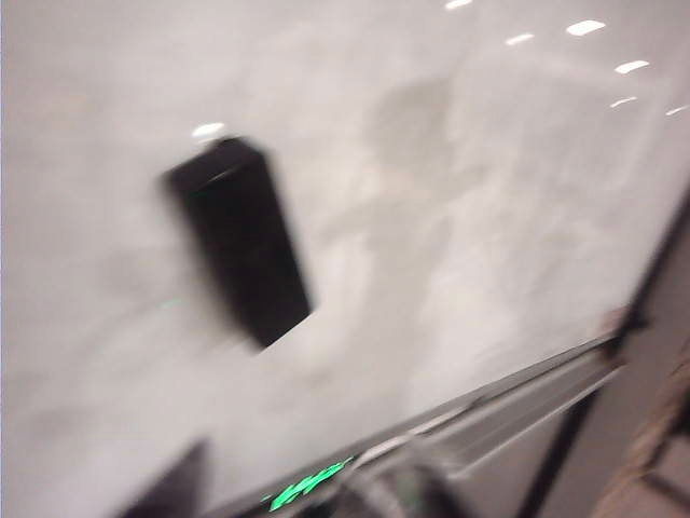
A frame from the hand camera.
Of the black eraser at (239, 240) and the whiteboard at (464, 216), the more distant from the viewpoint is the whiteboard.
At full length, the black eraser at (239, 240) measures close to 12.0 cm.
